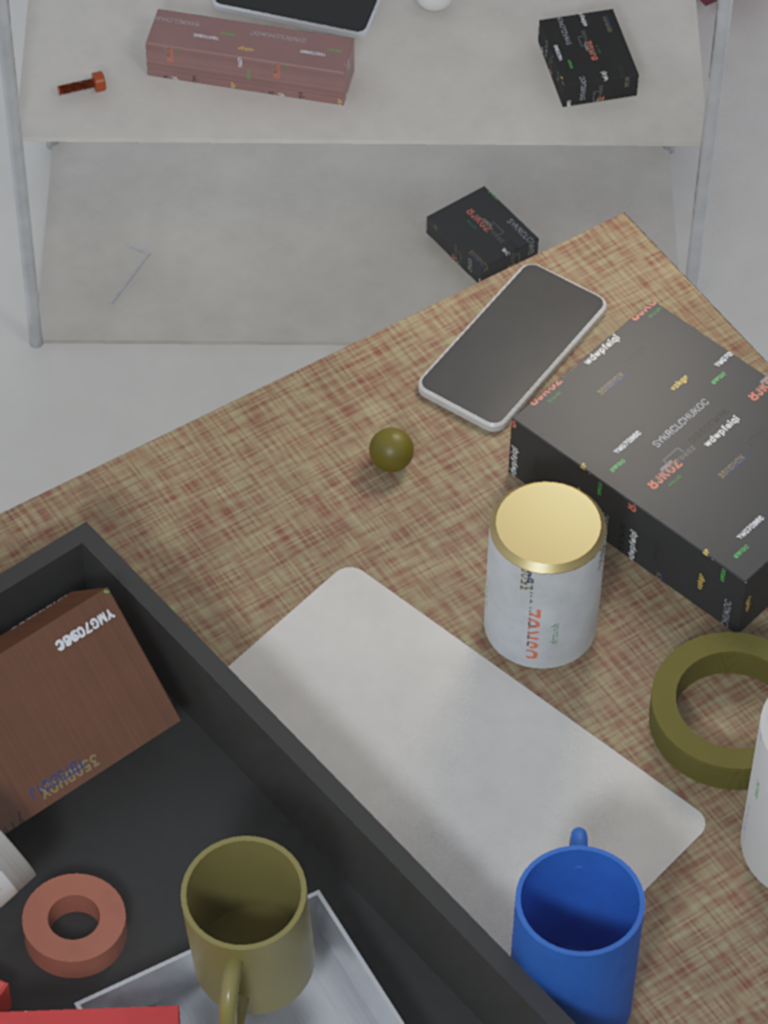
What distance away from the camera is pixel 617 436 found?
2.27m

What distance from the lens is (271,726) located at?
2101mm

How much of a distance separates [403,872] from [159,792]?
0.651 feet

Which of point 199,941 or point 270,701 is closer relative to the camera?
point 199,941

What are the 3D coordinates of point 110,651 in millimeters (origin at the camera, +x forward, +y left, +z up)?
(2117, 169, -86)

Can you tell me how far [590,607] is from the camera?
7.184ft

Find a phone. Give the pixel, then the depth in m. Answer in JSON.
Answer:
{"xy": [512, 347], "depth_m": 2.386}

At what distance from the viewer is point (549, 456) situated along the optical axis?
7.466 ft

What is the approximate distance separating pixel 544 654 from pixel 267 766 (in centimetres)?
20.4

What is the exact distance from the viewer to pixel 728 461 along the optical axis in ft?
7.41

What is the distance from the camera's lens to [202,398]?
10.828 ft

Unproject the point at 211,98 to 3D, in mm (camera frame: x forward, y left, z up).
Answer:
(3155, 159, 382)

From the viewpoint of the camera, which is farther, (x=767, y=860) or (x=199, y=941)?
(x=767, y=860)

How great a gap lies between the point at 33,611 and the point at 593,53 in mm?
1151

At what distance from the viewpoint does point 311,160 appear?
3495 mm

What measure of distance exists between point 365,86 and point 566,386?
0.93 meters

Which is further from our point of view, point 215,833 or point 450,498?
point 450,498

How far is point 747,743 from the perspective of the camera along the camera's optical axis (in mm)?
2188
